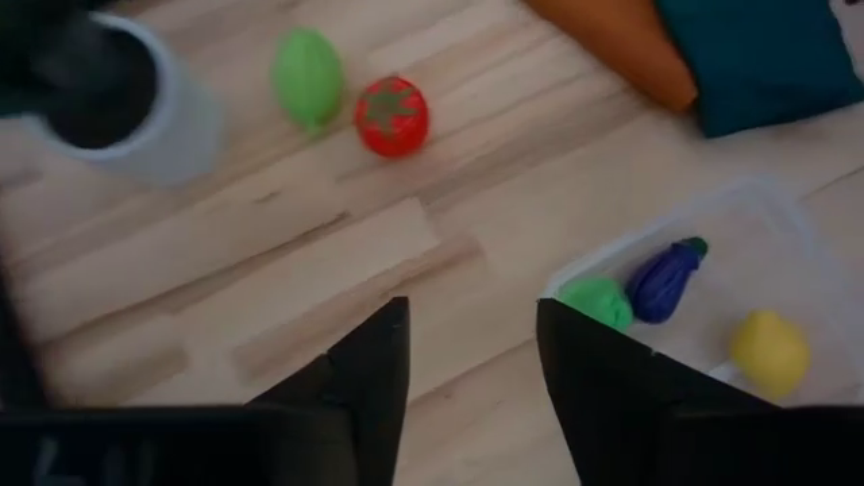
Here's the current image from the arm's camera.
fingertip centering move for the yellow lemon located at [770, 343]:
0.210 meters to the right, 0.101 meters down
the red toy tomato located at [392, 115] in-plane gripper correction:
0.039 meters to the left, 0.038 meters up
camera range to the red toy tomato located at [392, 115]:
0.294 meters
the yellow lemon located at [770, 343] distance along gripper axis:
0.149 meters
